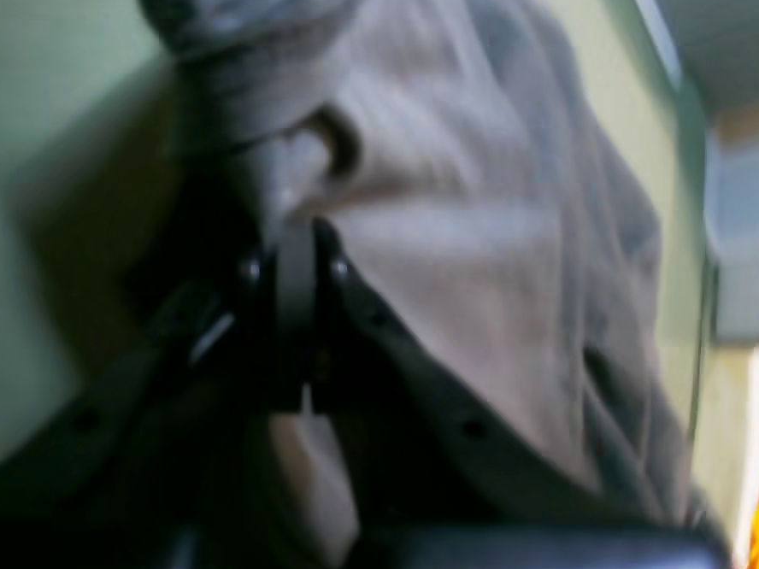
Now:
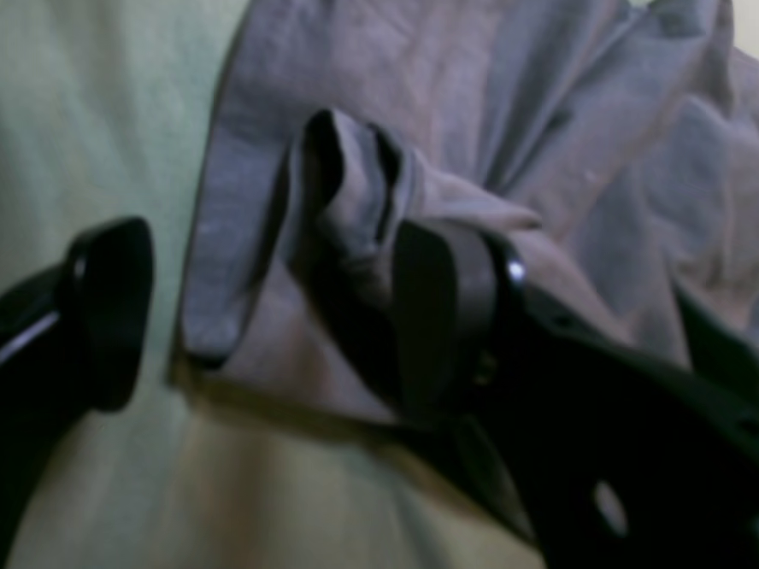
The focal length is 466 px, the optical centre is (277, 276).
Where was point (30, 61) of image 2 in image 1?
out of view
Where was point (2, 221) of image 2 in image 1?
out of view
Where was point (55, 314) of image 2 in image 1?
on the gripper
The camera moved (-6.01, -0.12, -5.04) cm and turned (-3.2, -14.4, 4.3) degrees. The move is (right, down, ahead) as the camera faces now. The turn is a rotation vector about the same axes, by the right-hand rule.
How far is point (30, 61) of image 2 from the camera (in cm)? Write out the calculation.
Match in image 1: out of view, so can't triangulate
Estimated depth ≈ 15.2 cm
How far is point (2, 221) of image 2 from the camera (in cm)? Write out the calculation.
Match in image 1: out of view, so can't triangulate
Estimated depth ≈ 14.4 cm
